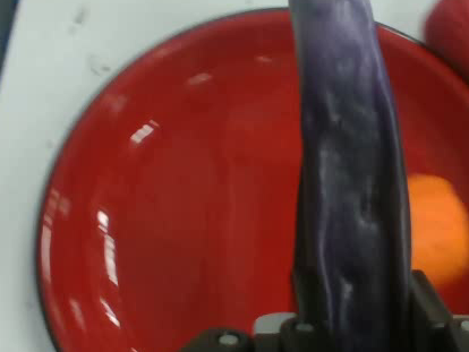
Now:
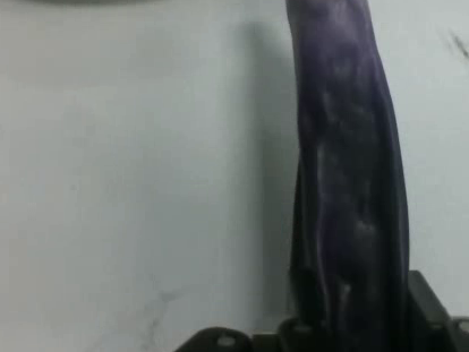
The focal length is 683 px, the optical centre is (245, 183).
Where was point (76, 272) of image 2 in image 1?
out of view
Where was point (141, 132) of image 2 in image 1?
out of view
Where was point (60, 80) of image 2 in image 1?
out of view
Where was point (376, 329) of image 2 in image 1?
moved
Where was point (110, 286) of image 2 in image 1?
out of view
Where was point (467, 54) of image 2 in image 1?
out of view
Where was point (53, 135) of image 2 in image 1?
out of view
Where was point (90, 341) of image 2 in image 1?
out of view
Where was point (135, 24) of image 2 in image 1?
out of view
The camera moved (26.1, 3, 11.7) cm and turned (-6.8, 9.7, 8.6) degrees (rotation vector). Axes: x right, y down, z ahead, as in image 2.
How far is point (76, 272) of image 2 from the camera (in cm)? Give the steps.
Match in image 1: out of view, so can't triangulate
Depth ≈ 23.6 cm
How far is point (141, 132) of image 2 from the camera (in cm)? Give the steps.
Match in image 1: out of view, so can't triangulate
Depth ≈ 24.5 cm
